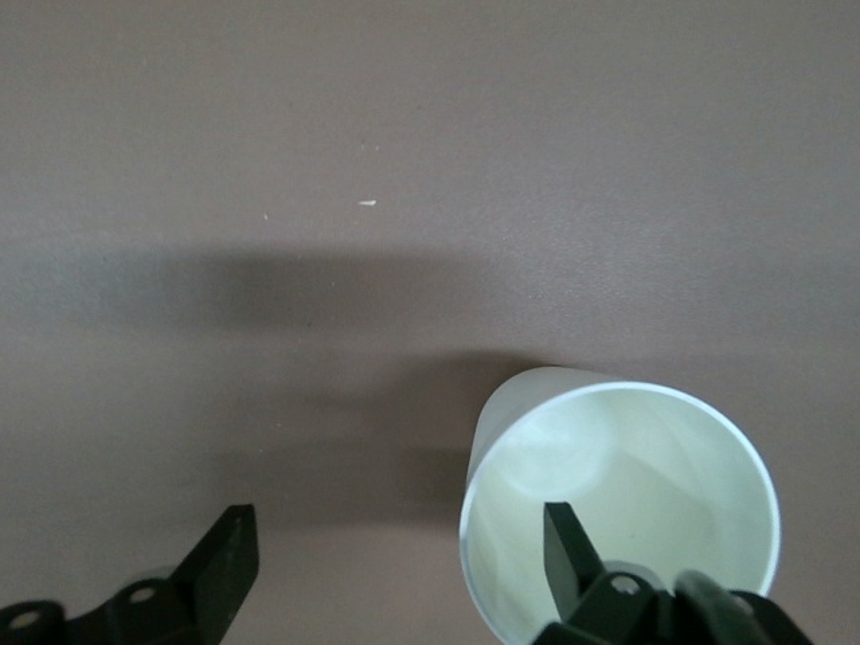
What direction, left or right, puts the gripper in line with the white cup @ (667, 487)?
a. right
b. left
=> a.
